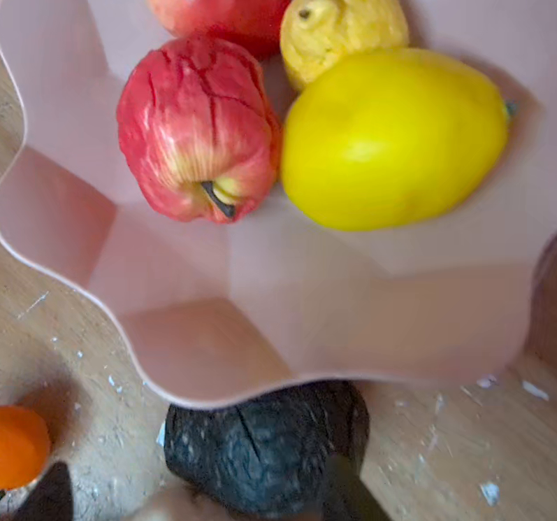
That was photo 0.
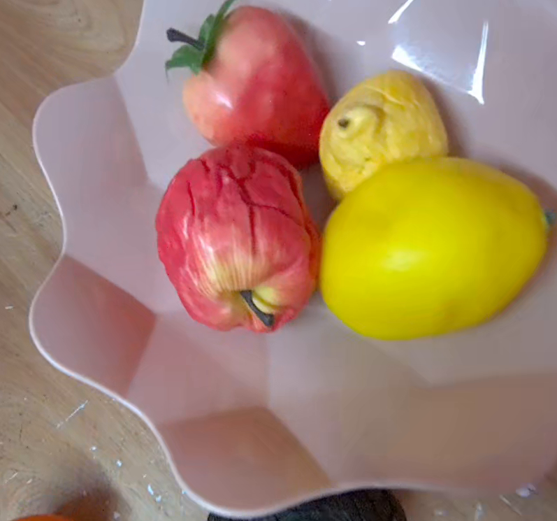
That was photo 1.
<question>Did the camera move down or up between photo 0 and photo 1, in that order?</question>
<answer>Up</answer>
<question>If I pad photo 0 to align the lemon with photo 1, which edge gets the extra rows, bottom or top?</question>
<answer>Top</answer>
